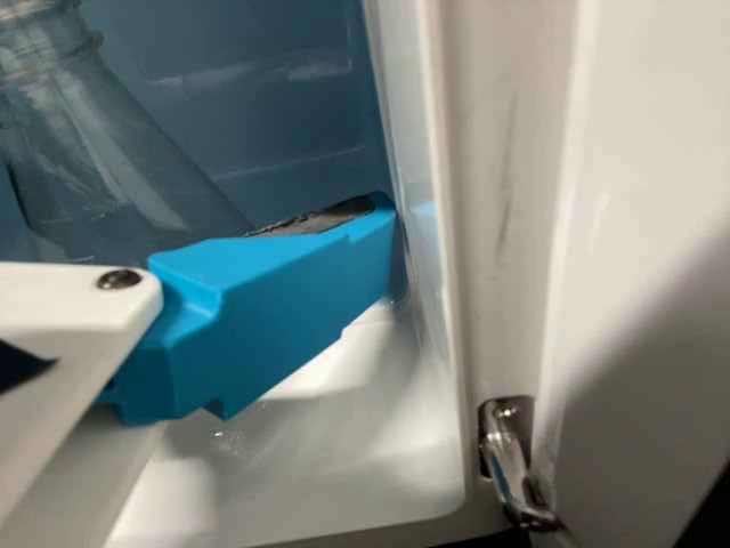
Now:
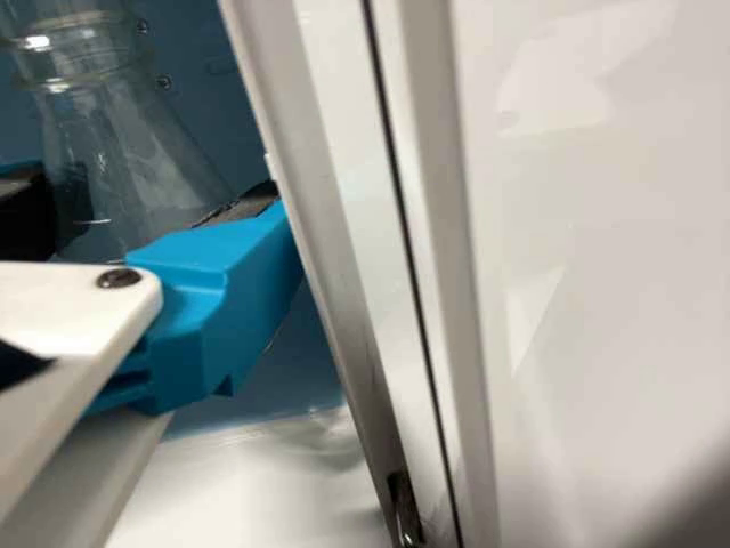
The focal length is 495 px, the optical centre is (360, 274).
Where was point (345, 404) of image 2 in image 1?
[377, 303]
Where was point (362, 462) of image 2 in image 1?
[409, 379]
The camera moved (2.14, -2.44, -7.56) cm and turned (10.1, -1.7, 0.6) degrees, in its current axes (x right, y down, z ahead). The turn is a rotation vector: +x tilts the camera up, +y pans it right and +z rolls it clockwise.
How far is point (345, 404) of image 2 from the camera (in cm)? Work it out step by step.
In image 1: (377, 303)
Lens distortion: small
Without the rotation = (377, 303) rotated by (-10.1, 1.7, -0.6) degrees = (393, 392)
Disparity in x = 393 − 345 = 48 px
Pixels from centre = 393 − 360 = 33 px
Depth = (focal length × move right − pixels from centre × move ahead) ÷ disparity = (495 × 2.14 − 33 × (-7.56)) ÷ 48 = (1059.3 − (-249.48)) ÷ 48 = 1308.78 ÷ 48 = 27.3 cm
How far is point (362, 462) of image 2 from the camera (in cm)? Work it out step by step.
In image 1: (409, 379)
Lens distortion: small
Without the rotation = (409, 379) rotated by (-10.1, 1.7, -0.6) degrees = (429, 475)
Disparity in x = 429 − 362 = 67 px
Pixels from centre = 429 − 360 = 69 px
Depth = (focal length × move right − pixels from centre × move ahead) ÷ disparity = (495 × 2.14 − 69 × (-7.56)) ÷ 67 = (1059.3 − (-521.64)) ÷ 67 = 1580.94 ÷ 67 = 23.6 cm
